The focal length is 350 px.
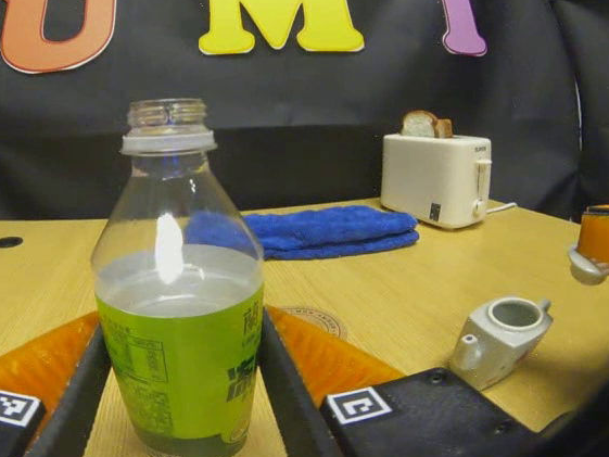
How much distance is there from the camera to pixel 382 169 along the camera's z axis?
71.2cm

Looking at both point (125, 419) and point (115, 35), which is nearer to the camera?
point (125, 419)

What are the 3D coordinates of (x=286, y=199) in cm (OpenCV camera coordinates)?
(-3.5, -6.3, 66.3)

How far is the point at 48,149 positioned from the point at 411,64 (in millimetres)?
764

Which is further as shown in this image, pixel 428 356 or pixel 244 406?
pixel 428 356

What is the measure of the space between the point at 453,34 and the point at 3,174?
1.05 meters

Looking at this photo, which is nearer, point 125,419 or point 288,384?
point 288,384

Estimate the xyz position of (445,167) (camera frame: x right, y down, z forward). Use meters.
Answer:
(0.235, -0.097, 0.526)

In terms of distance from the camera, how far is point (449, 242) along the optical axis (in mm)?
506

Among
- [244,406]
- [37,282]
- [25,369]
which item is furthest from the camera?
[37,282]

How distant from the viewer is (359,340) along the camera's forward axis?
0.917 feet

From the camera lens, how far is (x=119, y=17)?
461mm

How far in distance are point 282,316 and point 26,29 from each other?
73.3cm

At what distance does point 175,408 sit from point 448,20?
0.91 metres

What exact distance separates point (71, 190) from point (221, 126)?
12.55 inches

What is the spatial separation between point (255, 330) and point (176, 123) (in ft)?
0.29

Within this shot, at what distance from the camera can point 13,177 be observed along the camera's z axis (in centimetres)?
48.1

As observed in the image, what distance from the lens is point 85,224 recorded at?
52.5cm

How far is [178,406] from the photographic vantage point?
4.36 inches

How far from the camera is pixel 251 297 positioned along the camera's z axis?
0.373 feet

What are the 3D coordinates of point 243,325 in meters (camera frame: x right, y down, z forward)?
(-0.018, 0.038, 0.114)

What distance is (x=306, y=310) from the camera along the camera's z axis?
0.32 m

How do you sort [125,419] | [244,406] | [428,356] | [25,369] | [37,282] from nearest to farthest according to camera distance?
1. [25,369]
2. [244,406]
3. [125,419]
4. [428,356]
5. [37,282]
